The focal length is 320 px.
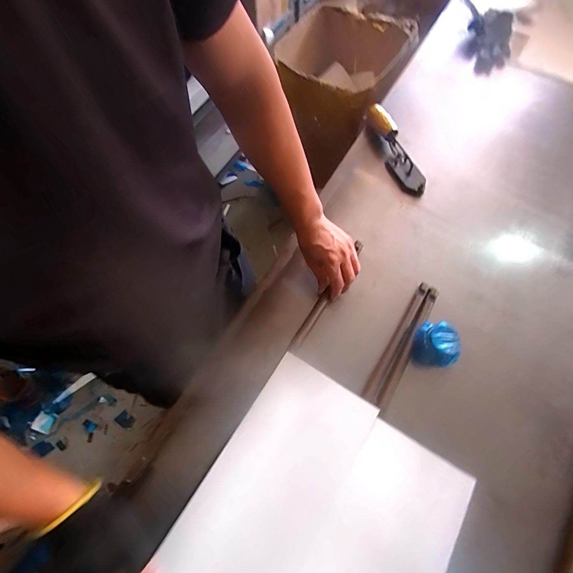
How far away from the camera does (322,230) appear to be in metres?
0.559

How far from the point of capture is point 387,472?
1.717 feet

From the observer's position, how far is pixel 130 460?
0.521m

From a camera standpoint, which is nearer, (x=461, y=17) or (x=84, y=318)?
(x=84, y=318)

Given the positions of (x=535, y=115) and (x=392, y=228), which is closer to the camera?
(x=392, y=228)

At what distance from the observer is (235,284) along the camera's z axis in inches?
26.06

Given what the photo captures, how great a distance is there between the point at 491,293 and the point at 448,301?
0.084 m

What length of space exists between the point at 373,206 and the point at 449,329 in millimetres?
297

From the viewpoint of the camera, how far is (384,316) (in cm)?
60.3

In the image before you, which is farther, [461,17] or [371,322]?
[461,17]

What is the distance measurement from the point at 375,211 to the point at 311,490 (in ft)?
1.784

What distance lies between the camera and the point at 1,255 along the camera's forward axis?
19.81 inches

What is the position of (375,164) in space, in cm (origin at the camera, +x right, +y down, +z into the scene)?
(20.5, -28.1, 74.4)

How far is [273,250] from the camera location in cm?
157.9

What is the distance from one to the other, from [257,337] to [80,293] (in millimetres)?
328

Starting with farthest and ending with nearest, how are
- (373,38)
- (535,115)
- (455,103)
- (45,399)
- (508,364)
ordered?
1. (373,38)
2. (455,103)
3. (535,115)
4. (508,364)
5. (45,399)

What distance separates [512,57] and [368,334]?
0.894 m

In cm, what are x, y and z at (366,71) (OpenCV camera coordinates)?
(40.0, -107.1, 160.5)

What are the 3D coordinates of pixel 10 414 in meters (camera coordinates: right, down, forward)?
(-0.405, 0.188, 0.472)

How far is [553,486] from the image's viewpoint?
49.1 cm

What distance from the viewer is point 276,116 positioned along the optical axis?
448mm

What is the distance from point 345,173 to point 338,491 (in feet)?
2.049

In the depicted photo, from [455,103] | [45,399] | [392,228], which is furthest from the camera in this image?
[455,103]
